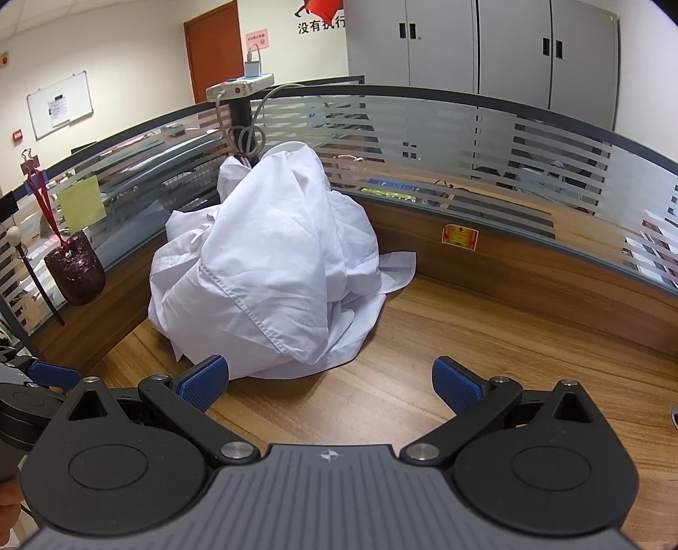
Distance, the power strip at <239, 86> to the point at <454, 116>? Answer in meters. 0.376
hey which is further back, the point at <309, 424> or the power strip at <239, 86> power strip at <239, 86>
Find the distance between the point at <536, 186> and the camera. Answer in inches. 14.4
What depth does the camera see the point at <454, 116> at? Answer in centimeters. 36.4
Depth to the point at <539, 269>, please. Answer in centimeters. 42.8
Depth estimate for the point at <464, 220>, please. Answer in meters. 0.453
